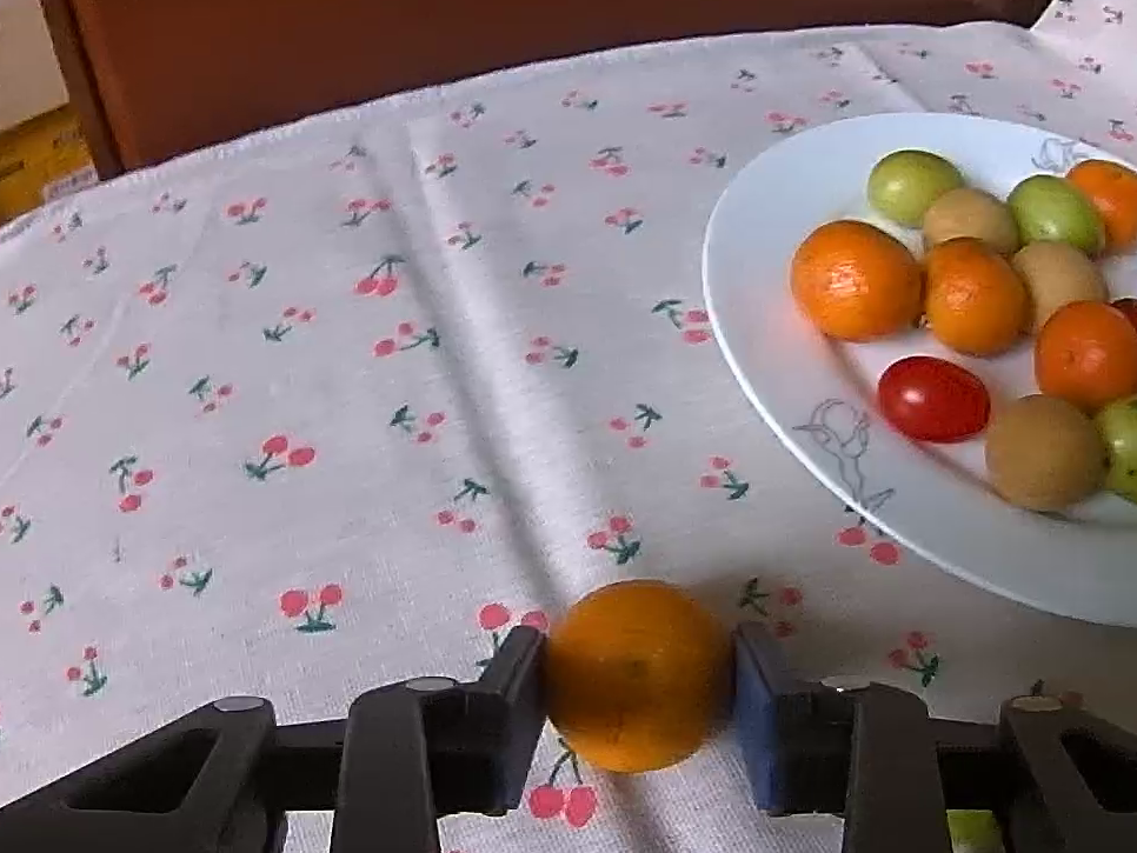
<question>Moving sideways at a steady speed, the orange at (856, 282) would exit the picture quickest by heading which way, right or left?
A) right
B) left</question>
<answer>A) right</answer>
<question>Would a person facing the camera need to reach to their right to get the cherry-print cloth at (320, 405)?
A) no
B) yes</question>
<answer>B) yes</answer>
